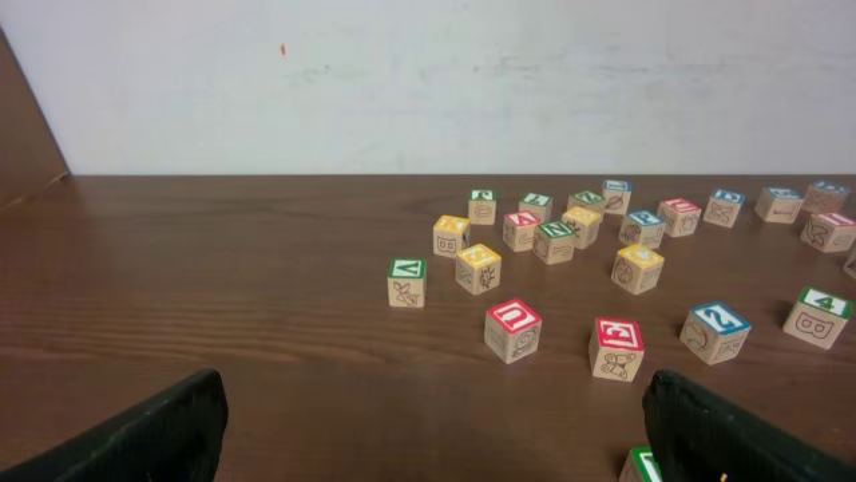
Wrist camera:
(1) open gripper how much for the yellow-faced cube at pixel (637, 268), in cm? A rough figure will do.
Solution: 4 cm
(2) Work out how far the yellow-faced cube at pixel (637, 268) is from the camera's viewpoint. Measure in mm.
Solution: 372 mm
